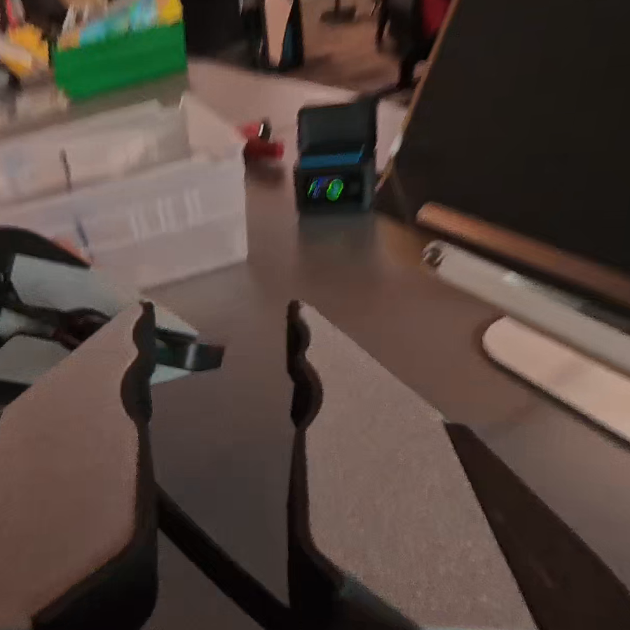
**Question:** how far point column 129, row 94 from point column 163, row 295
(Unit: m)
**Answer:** 0.848 m

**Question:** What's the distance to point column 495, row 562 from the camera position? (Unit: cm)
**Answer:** 7.4 cm

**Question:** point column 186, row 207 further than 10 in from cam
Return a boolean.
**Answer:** true

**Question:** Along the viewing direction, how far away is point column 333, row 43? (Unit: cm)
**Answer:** 512.6 cm

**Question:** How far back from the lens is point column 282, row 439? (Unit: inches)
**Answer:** 12.8 in

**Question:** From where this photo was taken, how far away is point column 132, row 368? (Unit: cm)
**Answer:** 10.2 cm

